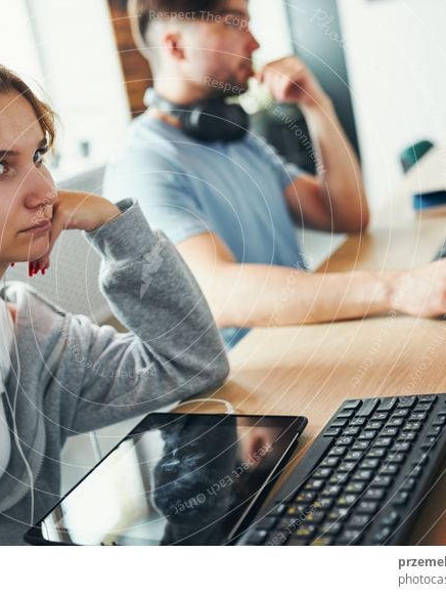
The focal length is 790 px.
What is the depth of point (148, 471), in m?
0.508
